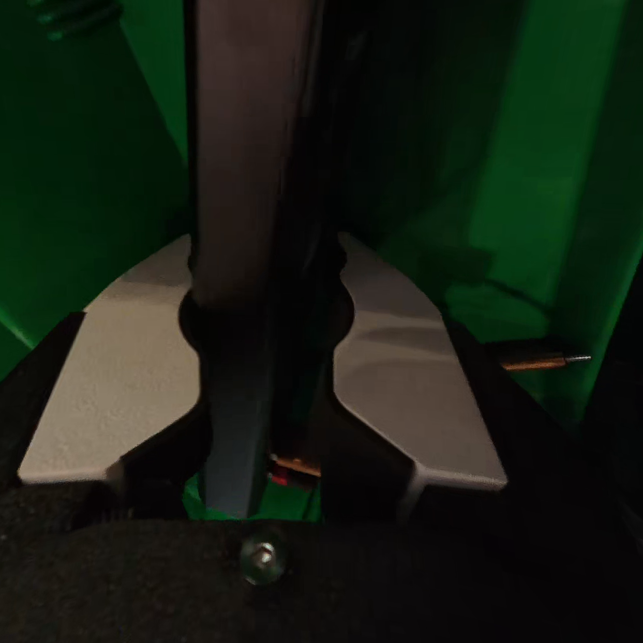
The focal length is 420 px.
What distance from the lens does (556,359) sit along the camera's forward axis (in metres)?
0.148

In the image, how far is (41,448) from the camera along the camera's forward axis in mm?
63

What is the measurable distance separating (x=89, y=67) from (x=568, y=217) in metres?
0.132

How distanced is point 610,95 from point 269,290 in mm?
83

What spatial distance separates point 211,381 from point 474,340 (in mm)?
59

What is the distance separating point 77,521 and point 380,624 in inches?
1.57

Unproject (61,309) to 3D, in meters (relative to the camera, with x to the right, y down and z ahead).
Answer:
(-0.070, -0.004, 0.103)

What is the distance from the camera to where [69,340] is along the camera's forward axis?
0.080 m

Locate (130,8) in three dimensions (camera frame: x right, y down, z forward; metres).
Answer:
(-0.052, -0.085, 0.096)

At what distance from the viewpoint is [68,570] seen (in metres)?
0.049

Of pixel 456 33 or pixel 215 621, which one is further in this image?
pixel 456 33

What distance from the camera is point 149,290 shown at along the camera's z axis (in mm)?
95

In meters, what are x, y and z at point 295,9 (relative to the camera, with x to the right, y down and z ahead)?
(-0.004, -0.042, 0.051)

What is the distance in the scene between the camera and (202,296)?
0.083 meters

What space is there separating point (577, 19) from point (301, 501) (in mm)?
175

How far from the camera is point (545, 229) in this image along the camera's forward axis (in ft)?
0.397

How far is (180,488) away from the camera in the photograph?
0.078 m

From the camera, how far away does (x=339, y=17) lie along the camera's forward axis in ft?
0.185
